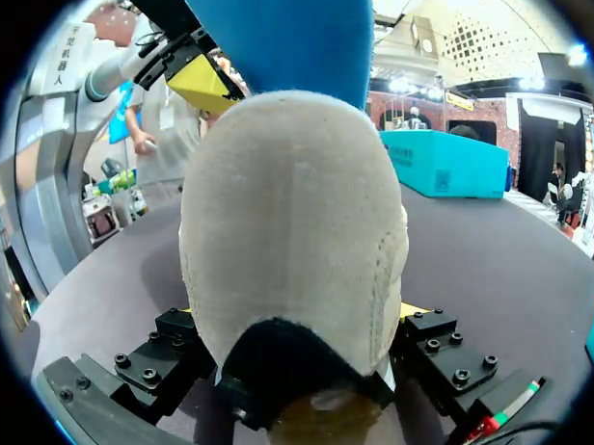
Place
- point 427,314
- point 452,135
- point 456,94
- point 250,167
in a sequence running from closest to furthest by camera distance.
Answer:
point 250,167 → point 427,314 → point 452,135 → point 456,94

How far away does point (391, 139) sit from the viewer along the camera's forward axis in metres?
0.507

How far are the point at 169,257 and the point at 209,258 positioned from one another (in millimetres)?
215

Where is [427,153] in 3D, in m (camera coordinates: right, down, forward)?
(0.264, -0.143, 0.335)

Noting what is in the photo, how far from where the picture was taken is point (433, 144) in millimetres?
312

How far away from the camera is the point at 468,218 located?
253 millimetres

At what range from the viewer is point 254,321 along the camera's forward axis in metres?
0.046

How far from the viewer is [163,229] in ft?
0.970

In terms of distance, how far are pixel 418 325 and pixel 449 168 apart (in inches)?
16.14

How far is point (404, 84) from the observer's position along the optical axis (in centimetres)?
392.8

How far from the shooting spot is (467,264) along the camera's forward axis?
15.3 cm

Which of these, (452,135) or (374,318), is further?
(452,135)

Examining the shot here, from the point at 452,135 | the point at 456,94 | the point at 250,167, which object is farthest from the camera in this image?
the point at 456,94

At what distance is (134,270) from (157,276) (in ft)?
0.166

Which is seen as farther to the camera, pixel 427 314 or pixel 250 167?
pixel 427 314

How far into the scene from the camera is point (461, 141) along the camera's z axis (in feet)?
0.979

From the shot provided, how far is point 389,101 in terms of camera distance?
424.4 cm

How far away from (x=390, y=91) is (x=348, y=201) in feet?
19.300

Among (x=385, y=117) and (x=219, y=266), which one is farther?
(x=385, y=117)

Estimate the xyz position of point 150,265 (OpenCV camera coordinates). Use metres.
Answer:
(-0.177, 0.050, 0.195)

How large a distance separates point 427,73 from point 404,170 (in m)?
6.027

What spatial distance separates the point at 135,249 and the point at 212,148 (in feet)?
0.975

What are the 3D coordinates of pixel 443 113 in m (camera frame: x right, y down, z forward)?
(3.891, -3.015, 3.837)
